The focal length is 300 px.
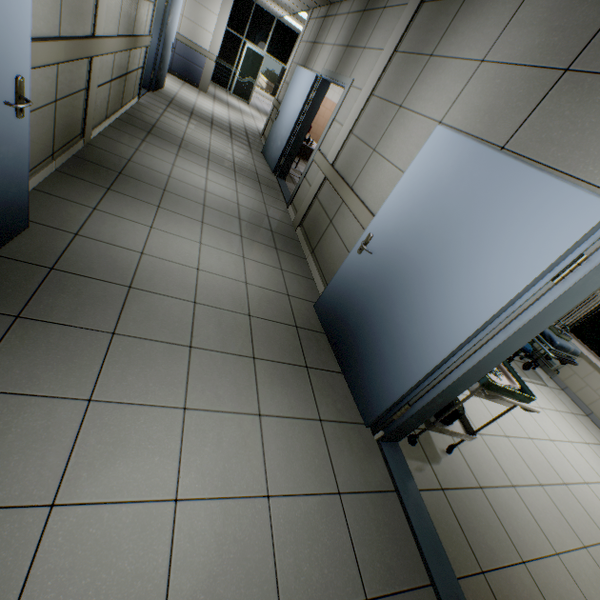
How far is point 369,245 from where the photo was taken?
283 cm

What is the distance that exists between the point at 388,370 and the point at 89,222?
2878 millimetres

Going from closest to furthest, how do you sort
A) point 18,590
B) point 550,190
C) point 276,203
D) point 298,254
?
point 18,590
point 550,190
point 298,254
point 276,203

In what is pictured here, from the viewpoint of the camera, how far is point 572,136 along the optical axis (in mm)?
1741

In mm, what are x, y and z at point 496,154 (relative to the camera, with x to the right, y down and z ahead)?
(1258, -930, 1950)

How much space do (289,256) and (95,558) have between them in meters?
3.43

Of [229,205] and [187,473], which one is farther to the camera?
[229,205]

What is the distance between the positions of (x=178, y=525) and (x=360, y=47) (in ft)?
19.8

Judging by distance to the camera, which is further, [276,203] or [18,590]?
[276,203]

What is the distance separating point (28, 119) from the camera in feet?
6.19

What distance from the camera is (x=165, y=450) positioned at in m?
1.65

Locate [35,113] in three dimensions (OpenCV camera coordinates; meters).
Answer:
(-2.11, -1.49, 2.45)

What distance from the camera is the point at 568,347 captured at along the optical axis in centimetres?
450

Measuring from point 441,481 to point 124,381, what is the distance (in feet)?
8.11

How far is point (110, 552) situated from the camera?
126 centimetres

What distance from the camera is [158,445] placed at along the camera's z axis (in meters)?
1.65

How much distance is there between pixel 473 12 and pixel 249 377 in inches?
145

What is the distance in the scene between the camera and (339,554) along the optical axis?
168 centimetres

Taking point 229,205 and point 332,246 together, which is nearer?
point 332,246

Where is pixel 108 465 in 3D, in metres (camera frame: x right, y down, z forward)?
(-0.93, 0.80, 1.48)

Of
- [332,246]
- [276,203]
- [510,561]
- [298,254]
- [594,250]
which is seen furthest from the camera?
[276,203]

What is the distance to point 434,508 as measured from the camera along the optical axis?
2215mm

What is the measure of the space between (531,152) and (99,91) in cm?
470
